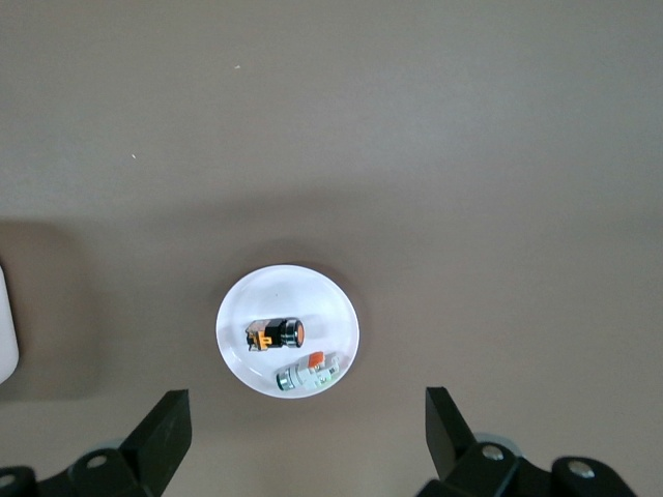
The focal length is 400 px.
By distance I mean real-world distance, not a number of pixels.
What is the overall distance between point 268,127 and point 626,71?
417 mm

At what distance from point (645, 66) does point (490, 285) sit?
30.3 cm

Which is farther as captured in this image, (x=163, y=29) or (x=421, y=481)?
(x=421, y=481)

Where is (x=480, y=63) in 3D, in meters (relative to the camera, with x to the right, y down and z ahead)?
(0.168, -0.214, 0.457)

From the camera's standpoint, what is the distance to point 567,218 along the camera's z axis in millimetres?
492

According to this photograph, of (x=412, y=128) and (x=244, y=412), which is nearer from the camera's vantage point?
(x=412, y=128)

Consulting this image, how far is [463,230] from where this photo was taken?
499 mm

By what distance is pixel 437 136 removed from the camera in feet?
1.56

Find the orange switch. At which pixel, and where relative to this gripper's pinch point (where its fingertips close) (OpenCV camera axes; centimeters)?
[278, 333], offset (-5.8, 4.4, 33.1)

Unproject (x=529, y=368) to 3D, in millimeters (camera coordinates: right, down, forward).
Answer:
(264, 159, 535)

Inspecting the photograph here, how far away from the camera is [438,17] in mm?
448

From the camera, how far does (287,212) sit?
50.1cm

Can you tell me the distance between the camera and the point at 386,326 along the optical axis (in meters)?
0.53

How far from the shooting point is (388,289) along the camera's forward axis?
20.41 inches

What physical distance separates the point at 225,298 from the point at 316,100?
0.27 m

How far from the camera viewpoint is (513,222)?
49.5 centimetres

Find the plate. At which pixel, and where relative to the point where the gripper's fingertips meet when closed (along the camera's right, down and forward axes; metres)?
(240, 312), offset (-0.111, 0.021, 0.360)

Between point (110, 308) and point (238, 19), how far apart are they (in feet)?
1.31
